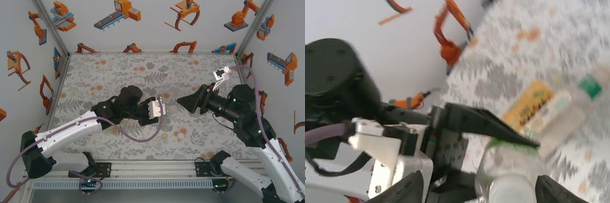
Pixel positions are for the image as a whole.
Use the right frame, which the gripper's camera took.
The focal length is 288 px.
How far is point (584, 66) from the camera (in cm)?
57.7
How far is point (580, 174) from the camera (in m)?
0.499
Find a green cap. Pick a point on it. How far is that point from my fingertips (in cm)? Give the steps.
Where the fingertips would meet: at (479, 179), depth ≈ 14.9 cm
Green cap: at (589, 85), depth ≈ 50.4 cm
Forward = object depth - fingertip depth = 50.4 - 14.9 = 35.5 cm
Right of the fingertips ≈ 19.0 cm
Down from the fingertips ≈ -12.1 cm
Straight-line distance = √(forward² + right² + down²) = √(35.5² + 19.0² + (-12.1)²) = 42.0 cm
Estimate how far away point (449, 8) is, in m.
0.863
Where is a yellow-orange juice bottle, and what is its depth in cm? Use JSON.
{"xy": [529, 103], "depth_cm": 55.6}
